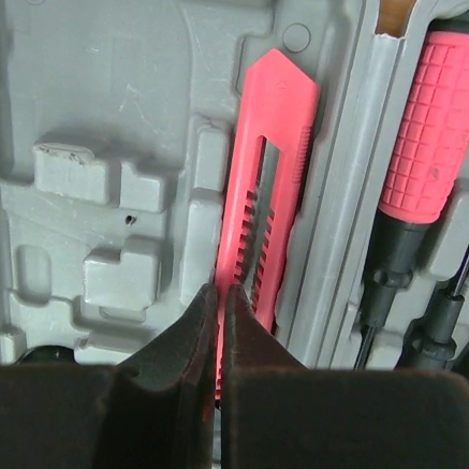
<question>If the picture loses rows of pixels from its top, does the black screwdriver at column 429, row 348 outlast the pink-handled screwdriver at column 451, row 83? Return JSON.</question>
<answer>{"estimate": "yes"}</answer>
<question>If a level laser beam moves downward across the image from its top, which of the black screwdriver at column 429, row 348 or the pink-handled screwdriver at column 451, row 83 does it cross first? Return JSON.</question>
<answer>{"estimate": "the pink-handled screwdriver"}</answer>
